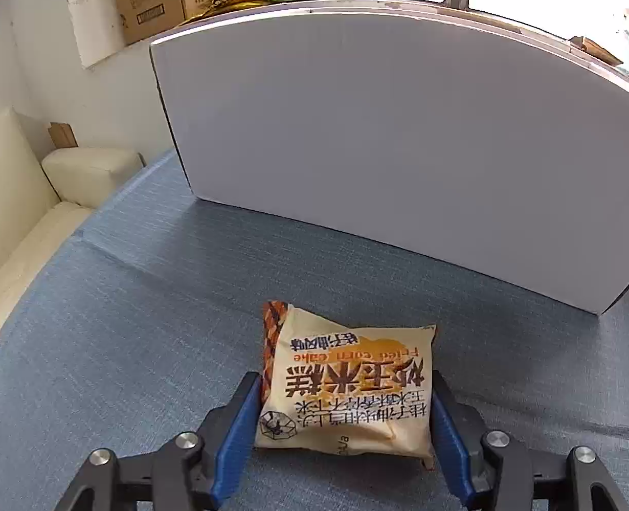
**Question:** Using depth, how far is point (403, 201) from point (322, 60)? Reply in plain English.
**Answer:** approx 76 mm

**Question:** the depth at point (322, 60)? Reply in plain English.
**Answer:** Close to 112 mm.

**Question:** Depth reading at point (408, 235)? Reply in plain English.
**Answer:** It's roughly 159 mm from the lens.

**Question:** What is the depth value of point (447, 380)? Reply in plain English.
**Answer:** It's about 117 mm away.

